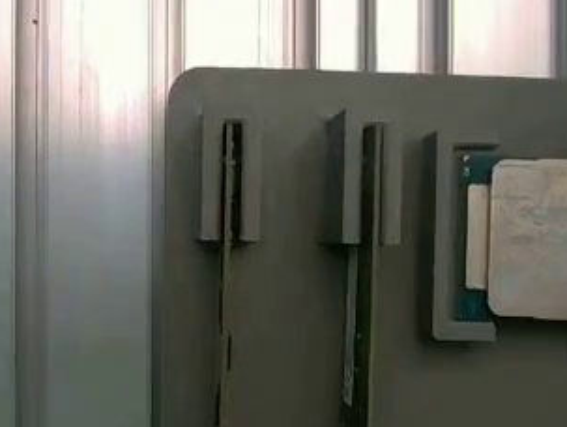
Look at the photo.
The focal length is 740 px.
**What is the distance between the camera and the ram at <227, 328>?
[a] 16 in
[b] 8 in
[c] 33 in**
b

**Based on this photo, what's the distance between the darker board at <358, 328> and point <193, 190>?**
2 in

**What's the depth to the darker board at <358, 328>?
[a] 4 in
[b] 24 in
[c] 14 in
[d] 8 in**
d

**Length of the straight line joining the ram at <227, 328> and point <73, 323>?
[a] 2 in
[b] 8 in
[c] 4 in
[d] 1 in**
a

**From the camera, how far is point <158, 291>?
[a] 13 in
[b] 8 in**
b

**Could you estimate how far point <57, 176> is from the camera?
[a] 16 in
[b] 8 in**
b

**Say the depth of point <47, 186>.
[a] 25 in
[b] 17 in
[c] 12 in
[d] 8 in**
d

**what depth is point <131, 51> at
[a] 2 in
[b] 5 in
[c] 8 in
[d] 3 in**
c

